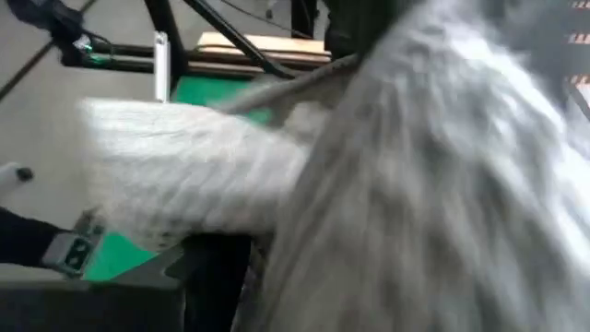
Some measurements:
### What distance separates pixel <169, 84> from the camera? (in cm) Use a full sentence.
The depth of pixel <169, 84> is 64.1 centimetres.

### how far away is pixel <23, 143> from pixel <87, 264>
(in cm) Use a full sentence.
In the real scene, pixel <87, 264> and pixel <23, 143> are separated by 184.3 centimetres, point to point.

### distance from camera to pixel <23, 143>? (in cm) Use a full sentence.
Along the camera's viewing axis, pixel <23, 143> is 171.7 centimetres out.

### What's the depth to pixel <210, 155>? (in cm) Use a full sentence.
Pixel <210, 155> has a depth from the camera of 8.3 centimetres.

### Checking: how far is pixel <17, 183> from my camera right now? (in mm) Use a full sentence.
Measured from the camera, pixel <17, 183> is 1555 millimetres away.

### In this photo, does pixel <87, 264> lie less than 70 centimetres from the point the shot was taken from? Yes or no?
Yes

